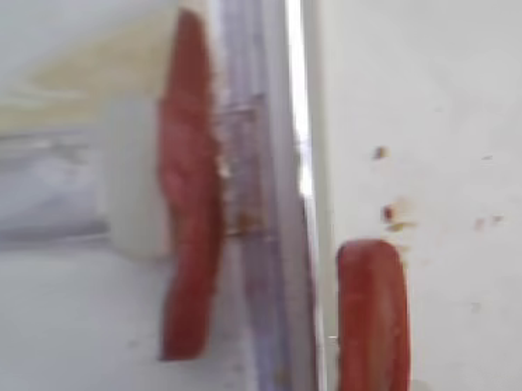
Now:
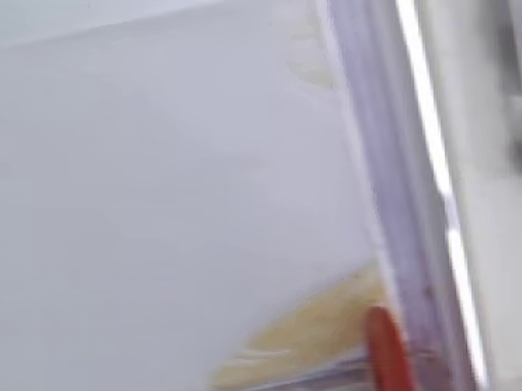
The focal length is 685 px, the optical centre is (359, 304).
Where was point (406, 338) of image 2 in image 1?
[218, 93]
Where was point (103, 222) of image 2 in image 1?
out of view
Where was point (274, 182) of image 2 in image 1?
out of view
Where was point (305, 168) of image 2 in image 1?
out of view
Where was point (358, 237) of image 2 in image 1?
out of view
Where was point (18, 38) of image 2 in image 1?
out of view
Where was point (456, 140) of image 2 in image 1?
out of view
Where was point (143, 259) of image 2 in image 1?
out of view
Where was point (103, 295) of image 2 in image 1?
out of view
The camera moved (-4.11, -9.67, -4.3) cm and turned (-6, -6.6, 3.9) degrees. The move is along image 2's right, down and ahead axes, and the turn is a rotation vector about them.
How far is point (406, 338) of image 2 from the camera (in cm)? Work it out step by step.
In image 1: (218, 93)
Lens distortion: small
Without the rotation = (218, 93) rotated by (6, 6.6, -3.9) degrees = (278, 24)
Shift in y = 24 - 338 = -314 px
Pixels from centre = 24 - 304 = -280 px
Depth = (focal length * move down - pixels from centre * move ahead) / shift = (685 * (-9.67) - (-280) * (-4.3)) / (-314) = (-6623.95 - 1204) / (-314) = -7827.95 / (-314) = 24.9 cm
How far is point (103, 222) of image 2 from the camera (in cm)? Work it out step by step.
In image 1: out of view, so can't triangulate
Depth by eye ~ 23.3 cm
